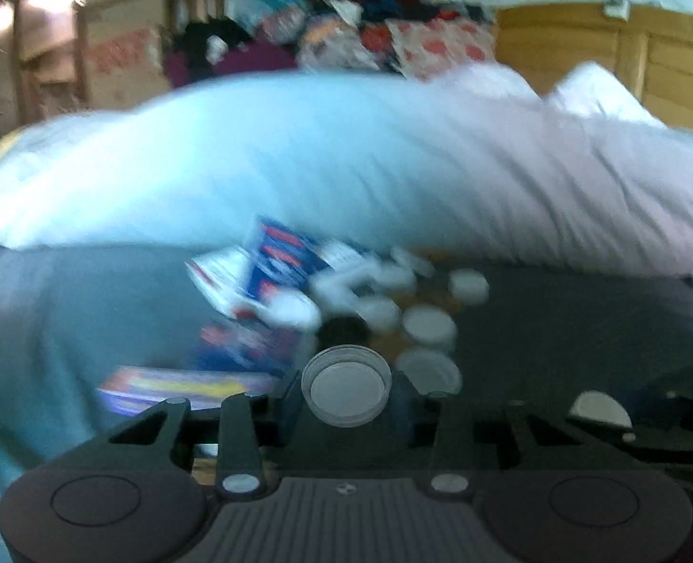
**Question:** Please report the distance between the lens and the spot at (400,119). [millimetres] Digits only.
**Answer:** 356

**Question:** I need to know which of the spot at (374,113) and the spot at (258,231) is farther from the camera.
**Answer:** spot at (374,113)

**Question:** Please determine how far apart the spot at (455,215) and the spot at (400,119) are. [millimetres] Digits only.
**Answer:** 123

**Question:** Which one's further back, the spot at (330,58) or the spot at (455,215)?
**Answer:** spot at (330,58)

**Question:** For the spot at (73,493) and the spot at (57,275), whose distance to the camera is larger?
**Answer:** spot at (57,275)

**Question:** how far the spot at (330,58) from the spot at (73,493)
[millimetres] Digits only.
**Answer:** 1677

